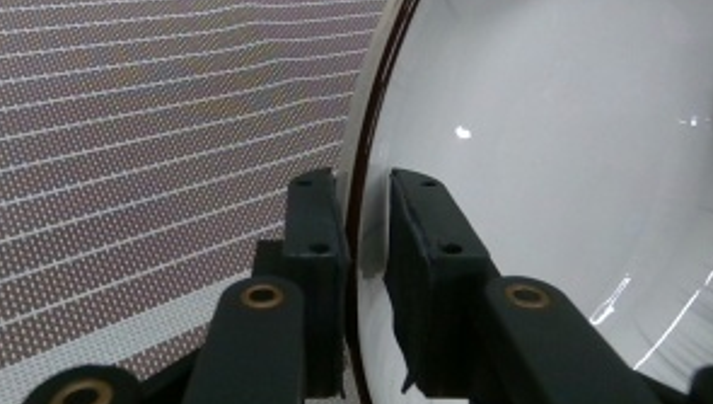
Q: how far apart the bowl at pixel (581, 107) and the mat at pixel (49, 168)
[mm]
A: 175 mm
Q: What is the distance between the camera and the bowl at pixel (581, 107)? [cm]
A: 16.0 cm
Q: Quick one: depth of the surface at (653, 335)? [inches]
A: 7.9 in
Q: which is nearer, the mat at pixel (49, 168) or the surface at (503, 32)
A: The surface at (503, 32)
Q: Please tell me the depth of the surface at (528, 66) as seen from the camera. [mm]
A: 138 mm
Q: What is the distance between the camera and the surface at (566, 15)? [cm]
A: 13.6 cm
